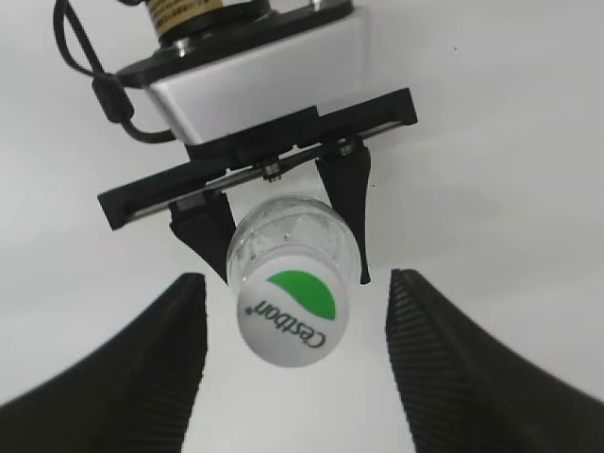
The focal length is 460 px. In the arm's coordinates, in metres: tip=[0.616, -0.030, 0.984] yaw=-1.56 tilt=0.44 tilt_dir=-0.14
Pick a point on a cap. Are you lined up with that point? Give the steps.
Cap: pixel (293, 316)
Going straight down, the gripper lands at: (296, 299)
Gap right in the image ≈ -0.001 m
Gap up in the image ≈ -0.005 m
Image right, in the arm's axes = (cos(yaw), sin(yaw)) = (cos(-1.56), sin(-1.56)) = (0.011, -1.000)
Image up, in the arm's axes = (-sin(yaw), cos(yaw)) = (1.000, 0.011)
Move = gap right · image right + gap up · image up = -0.001 · (0.011, -1.000) + (-0.005) · (1.000, 0.011) = (-0.005, 0.001) m
Target = tip + move = (0.616, -0.030) + (-0.005, 0.001) = (0.611, -0.029) m
Length of the move = √((-0.005)² + 0.001²) = 0.005 m
Lined up (within 0.02 m)? 0.005 < 0.02, so yes
